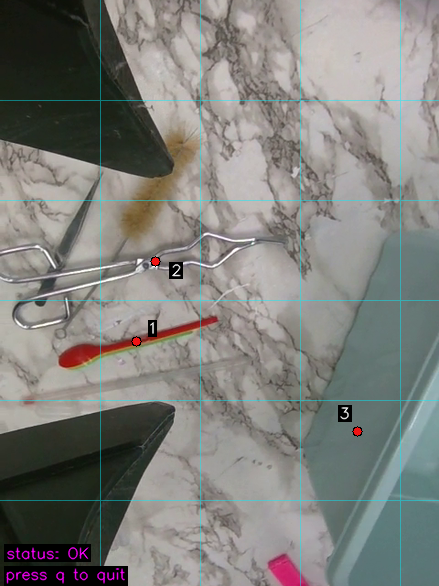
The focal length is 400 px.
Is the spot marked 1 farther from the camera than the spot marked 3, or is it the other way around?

spot marked 1

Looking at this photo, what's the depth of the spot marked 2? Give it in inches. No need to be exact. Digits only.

13

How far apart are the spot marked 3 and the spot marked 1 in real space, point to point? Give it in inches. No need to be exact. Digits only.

8

